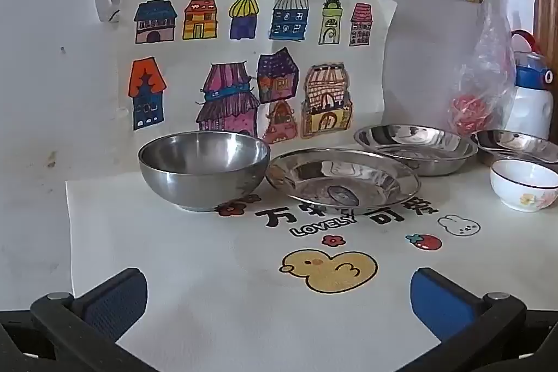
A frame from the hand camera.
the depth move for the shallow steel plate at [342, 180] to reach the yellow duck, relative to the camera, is closer
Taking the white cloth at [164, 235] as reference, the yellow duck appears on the right side in the photo.
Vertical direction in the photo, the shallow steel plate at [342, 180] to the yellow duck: down.
